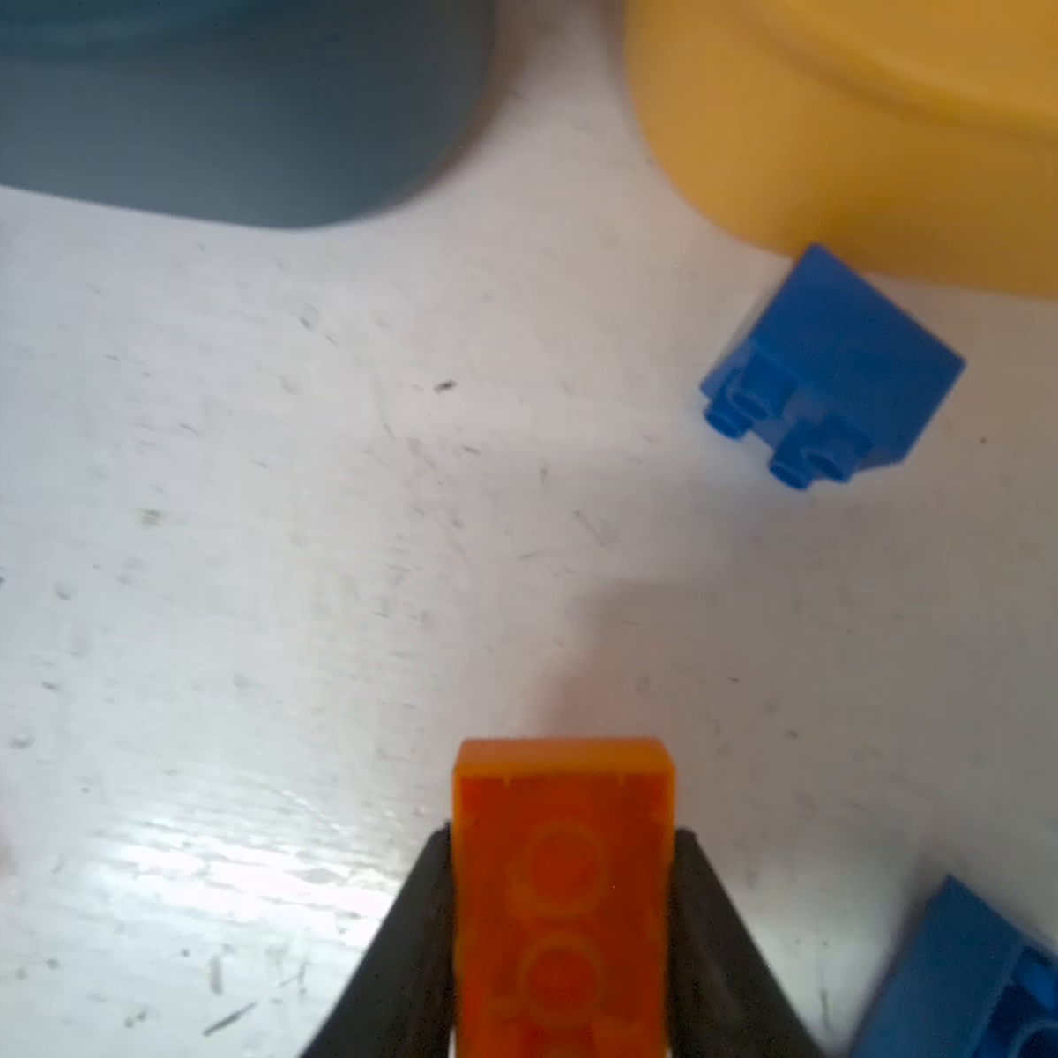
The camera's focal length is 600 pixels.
How far is the loose blue lego at (x=832, y=367) from where the picture was taken? Use mm.
Answer: 95 mm.
Width of the loose blue lego at (x=832, y=367) please. Use mm.
Answer: 32 mm.
What's the depth to the teal tub at (x=131, y=100)? Use mm.
Answer: 70 mm.
How far into the scene is the orange lego at (x=562, y=902), counting from the camera? Use mm.
Answer: 78 mm.
